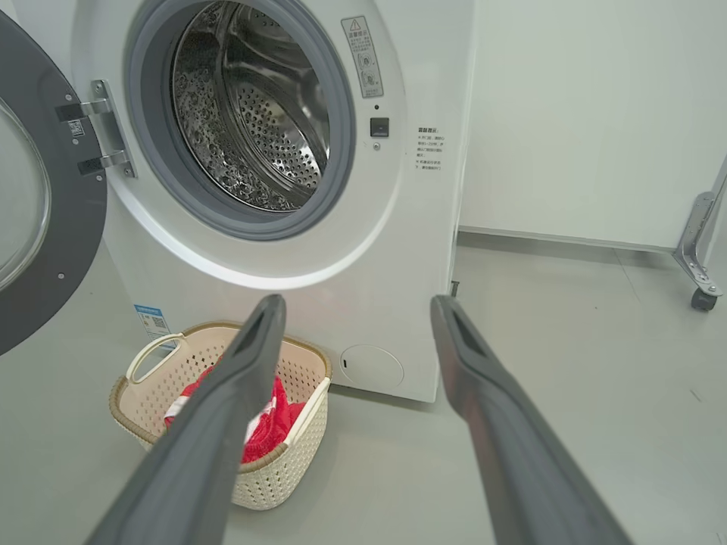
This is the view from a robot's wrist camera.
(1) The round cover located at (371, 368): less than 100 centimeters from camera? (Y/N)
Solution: Y
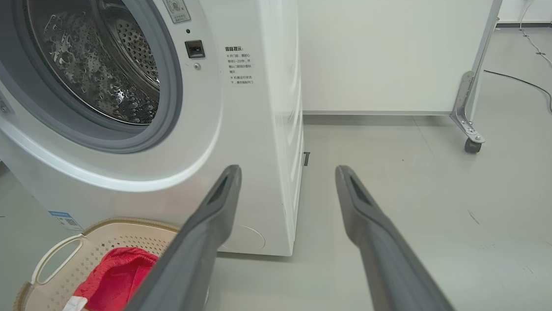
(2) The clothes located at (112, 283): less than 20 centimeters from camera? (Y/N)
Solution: N
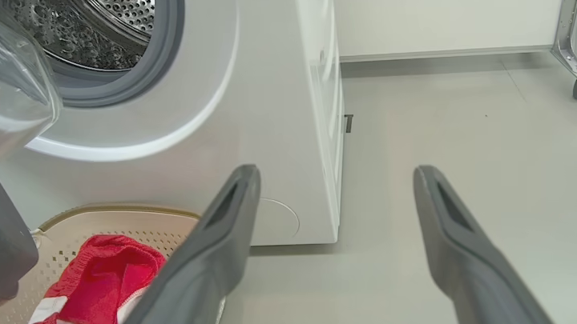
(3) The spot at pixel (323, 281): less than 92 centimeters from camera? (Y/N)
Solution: Y
